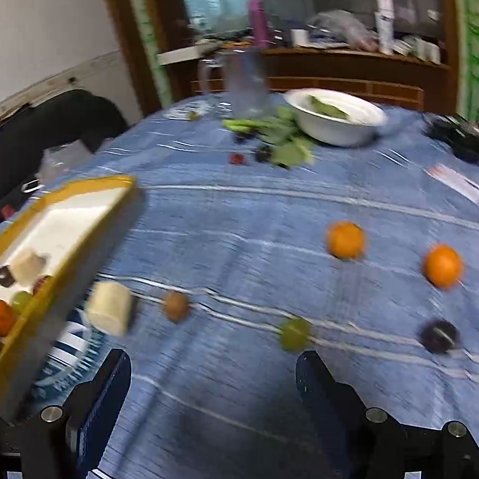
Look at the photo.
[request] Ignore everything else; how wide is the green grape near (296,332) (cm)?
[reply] About 1.9 cm
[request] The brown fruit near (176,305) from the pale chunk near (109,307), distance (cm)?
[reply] About 5.1 cm
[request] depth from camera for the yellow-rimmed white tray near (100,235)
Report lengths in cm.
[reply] About 27.6 cm
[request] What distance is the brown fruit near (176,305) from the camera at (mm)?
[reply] About 218 mm
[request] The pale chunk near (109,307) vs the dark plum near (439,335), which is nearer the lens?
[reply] The dark plum
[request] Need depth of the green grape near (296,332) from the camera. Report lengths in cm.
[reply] About 17.8 cm
